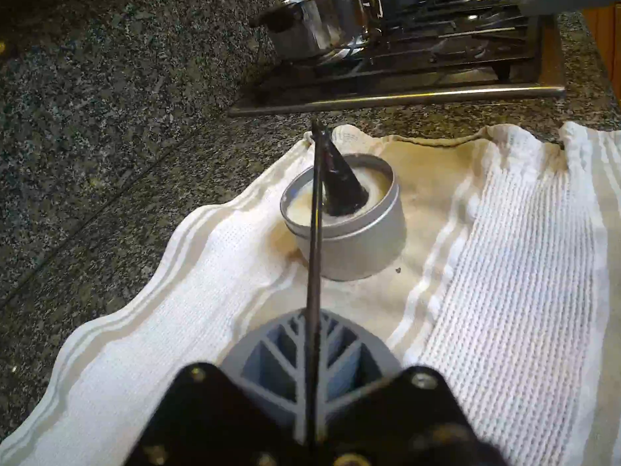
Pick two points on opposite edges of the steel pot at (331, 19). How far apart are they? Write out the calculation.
Real size: about 18.3 cm
Opposite edges: (271, 41), (379, 4)
Apparent size = sqrt((379 - 271)^2 + (41 - 4)^2) = 114 px
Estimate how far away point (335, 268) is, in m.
0.211
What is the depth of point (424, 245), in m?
0.217
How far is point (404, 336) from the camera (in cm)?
17.3
